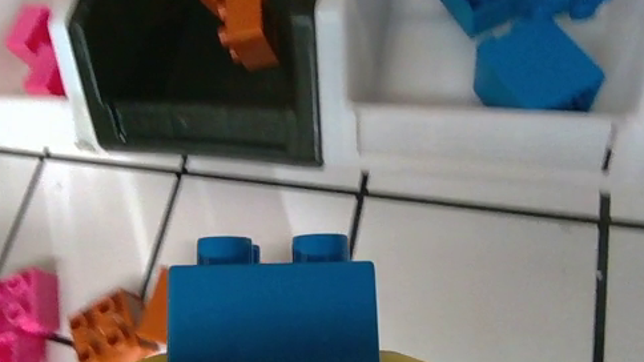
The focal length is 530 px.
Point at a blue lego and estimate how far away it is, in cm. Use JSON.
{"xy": [532, 68], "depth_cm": 21.0}
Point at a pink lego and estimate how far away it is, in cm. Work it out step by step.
Location: (20, 301)
Edge pixels: (18, 273), (20, 329)
Apparent size = √((20 - 18)² + (329 - 273)²) = 56 px
Physical size ≈ 2.8 cm
Distance from the camera = focal length × physical size / apparent size = 530 × 2.8 / 56 = 26.5 cm
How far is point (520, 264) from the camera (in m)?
0.21
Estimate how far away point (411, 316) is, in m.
0.22
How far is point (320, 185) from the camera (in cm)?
25.8
